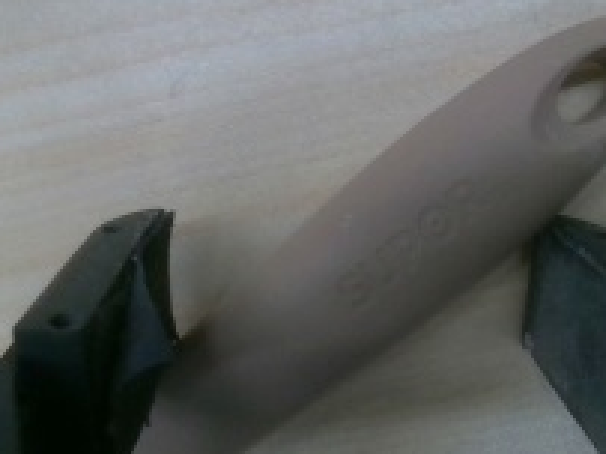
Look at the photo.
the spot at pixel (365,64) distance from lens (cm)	11.1
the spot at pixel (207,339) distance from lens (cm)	9.1
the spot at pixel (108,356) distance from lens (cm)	7.1
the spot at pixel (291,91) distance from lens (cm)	11.3
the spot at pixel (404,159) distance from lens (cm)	9.9
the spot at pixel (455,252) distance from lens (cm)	10.2
